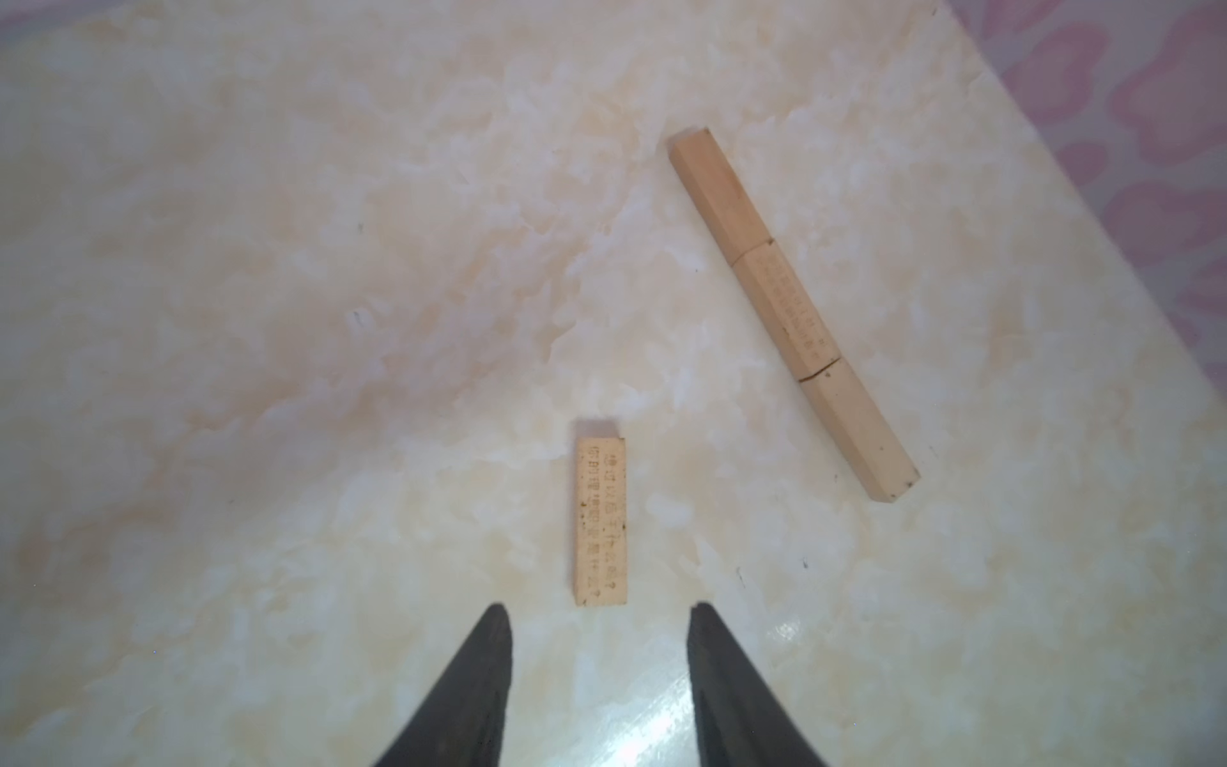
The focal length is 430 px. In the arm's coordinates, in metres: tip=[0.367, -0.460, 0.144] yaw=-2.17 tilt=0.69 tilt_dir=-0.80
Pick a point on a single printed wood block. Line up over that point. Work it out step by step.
Single printed wood block: at (601, 521)
Spot straight below the gripper: (560, 540)
Error right in the image ≈ 0.020 m
Error up in the image ≈ 0.010 m
Image right, in the arm's axes = (cos(yaw), sin(yaw)) = (cos(-2.17), sin(-2.17)) = (-0.564, -0.826)
Image up, in the arm's axes = (-sin(yaw), cos(yaw)) = (0.826, -0.564)
Move = error right × image right + error up × image up = 0.020 × (-0.564, -0.826) + 0.010 × (0.826, -0.564) = (-0.003, -0.022) m
New position = tip + move = (0.367, -0.460) + (-0.003, -0.022) = (0.364, -0.482) m
Length of the move = √((-0.003)² + (-0.022)²) = 0.022 m
Lined up already (within 0.02 m)? 0.022 ≥ 0.02, so no
